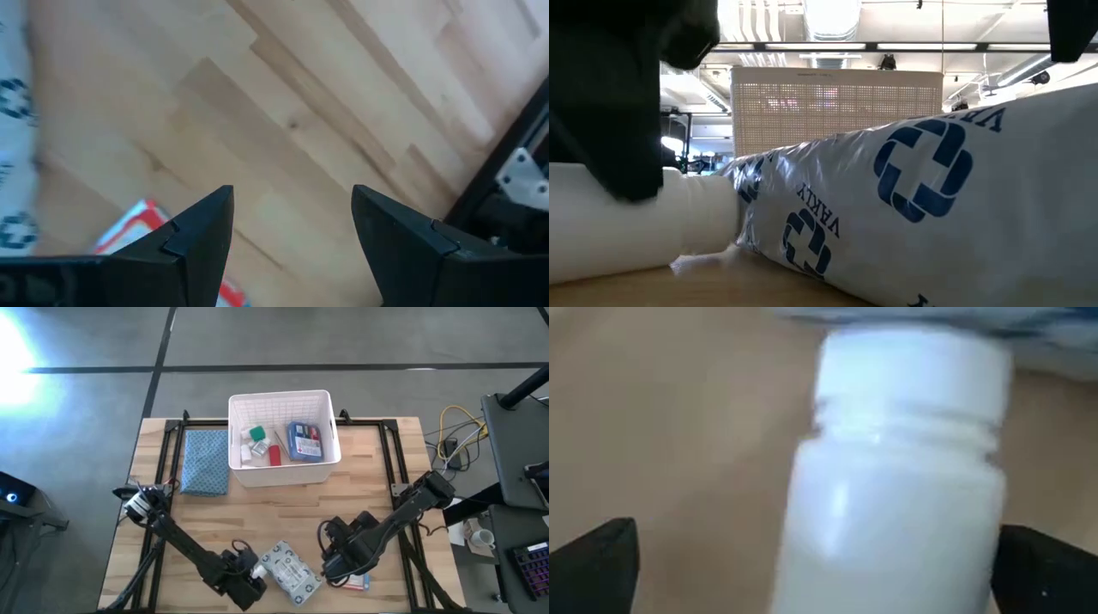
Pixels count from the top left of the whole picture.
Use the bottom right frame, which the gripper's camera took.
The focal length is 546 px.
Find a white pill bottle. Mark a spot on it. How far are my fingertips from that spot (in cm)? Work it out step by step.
Where the fingertips would meet: at (816, 542), depth ≈ 11.0 cm
White pill bottle: at (885, 544), depth ≈ 9.1 cm
Forward = object depth - fingertip depth = 9.1 - 11.0 = -1.9 cm
Right of the fingertips ≈ 1.0 cm
Down from the fingertips ≈ -0.3 cm
Distance = sqrt(forward^2 + right^2 + down^2) = sqrt((-1.9)^2 + 1.0^2 + (-0.3)^2) = 2.2 cm
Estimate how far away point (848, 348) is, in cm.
9.6
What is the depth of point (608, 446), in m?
0.12
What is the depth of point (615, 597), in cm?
9.2
